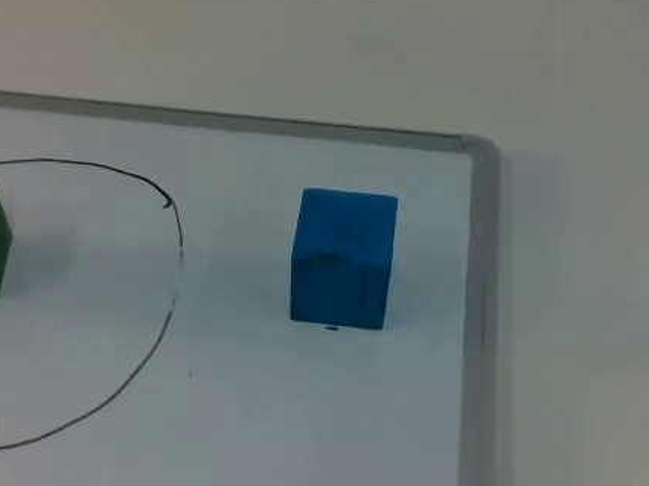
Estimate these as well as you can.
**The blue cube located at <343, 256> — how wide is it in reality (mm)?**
48 millimetres

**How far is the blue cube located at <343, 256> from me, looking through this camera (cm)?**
44.5 centimetres

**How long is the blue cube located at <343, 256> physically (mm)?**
71 millimetres

